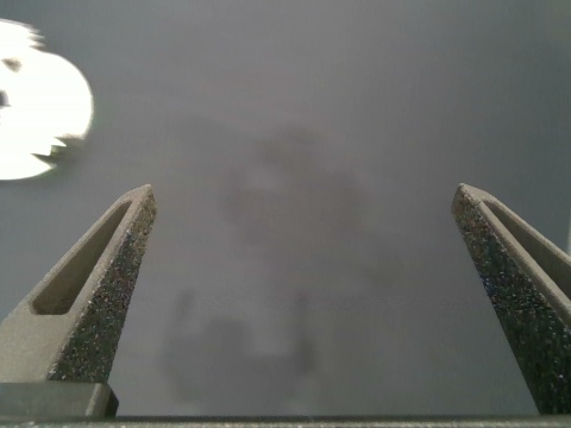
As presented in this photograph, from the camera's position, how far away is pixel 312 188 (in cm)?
38.5

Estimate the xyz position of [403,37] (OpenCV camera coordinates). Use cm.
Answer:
(13.4, -20.1, 44.4)

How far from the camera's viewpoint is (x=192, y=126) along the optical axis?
381mm

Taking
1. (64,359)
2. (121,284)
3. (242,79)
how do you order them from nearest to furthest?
(64,359), (121,284), (242,79)

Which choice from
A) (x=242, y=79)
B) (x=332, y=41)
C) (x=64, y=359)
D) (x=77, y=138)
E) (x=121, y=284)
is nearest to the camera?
(x=64, y=359)

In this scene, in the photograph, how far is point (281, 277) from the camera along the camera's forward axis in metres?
0.362

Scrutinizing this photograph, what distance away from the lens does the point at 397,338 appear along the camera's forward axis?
36.7cm

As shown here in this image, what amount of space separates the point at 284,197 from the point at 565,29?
41.3 cm

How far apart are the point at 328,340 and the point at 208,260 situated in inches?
5.21

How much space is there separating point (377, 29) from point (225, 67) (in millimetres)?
181

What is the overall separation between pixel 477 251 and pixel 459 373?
311 millimetres

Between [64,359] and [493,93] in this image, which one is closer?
[64,359]

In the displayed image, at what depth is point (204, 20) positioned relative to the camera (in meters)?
0.410

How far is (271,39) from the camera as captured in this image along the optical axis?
1.368 feet

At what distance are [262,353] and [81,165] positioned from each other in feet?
0.795

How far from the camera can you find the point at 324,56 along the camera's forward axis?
0.422 meters

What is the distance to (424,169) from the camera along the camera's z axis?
1.342 feet

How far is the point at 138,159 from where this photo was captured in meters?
0.365

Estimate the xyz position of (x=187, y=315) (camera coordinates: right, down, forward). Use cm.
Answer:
(-8.8, 9.1, 34.1)

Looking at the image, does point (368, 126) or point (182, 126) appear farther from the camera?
point (368, 126)

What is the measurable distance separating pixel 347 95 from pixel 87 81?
10.51 inches

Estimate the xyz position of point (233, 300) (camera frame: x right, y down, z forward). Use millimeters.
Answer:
(-48, 79, 350)

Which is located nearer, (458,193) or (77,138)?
(458,193)
